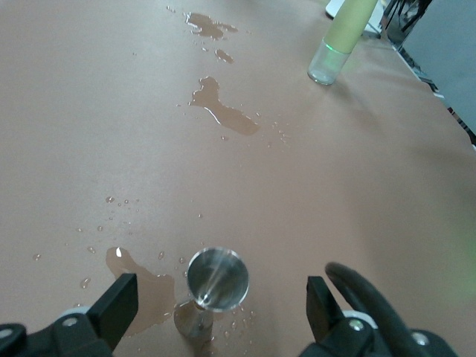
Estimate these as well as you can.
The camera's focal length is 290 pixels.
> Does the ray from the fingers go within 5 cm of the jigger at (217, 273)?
Yes
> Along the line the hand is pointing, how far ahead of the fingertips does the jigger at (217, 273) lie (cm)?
~6.7 cm
